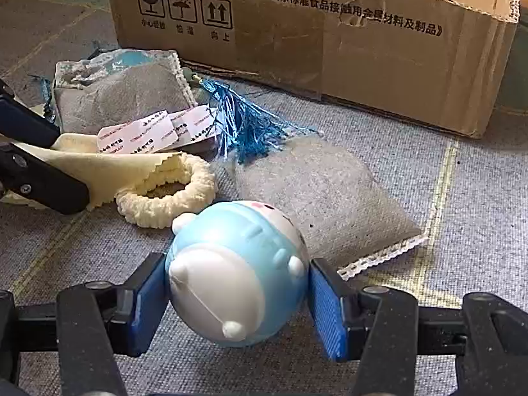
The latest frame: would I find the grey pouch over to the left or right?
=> right
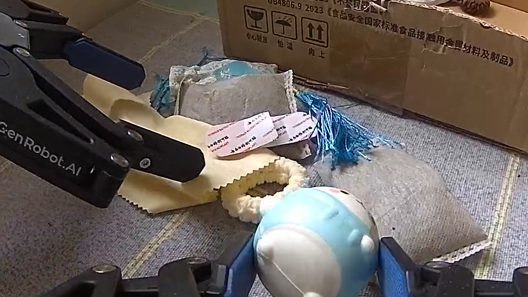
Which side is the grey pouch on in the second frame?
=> right
